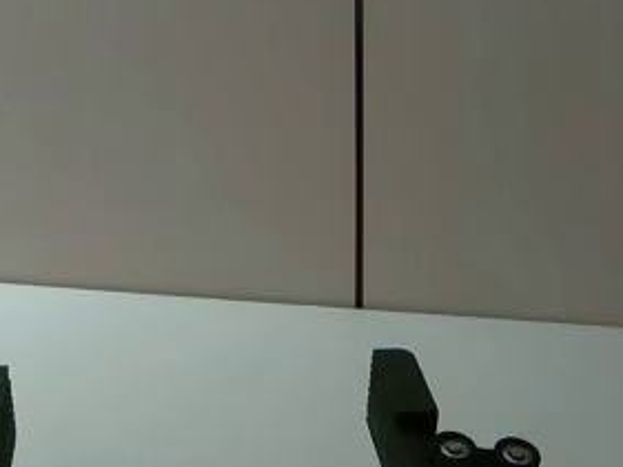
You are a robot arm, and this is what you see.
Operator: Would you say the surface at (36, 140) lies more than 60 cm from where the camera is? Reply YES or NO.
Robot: NO.
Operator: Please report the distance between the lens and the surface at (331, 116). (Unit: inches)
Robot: 19.2 in from the camera.
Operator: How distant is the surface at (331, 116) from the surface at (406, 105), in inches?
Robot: About 1.6 in, straight-line.
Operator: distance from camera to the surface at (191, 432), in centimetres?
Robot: Roughly 43.5 cm.
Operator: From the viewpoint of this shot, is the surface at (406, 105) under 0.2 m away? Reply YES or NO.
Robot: NO.
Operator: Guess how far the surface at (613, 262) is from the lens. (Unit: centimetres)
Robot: Roughly 50.7 cm.
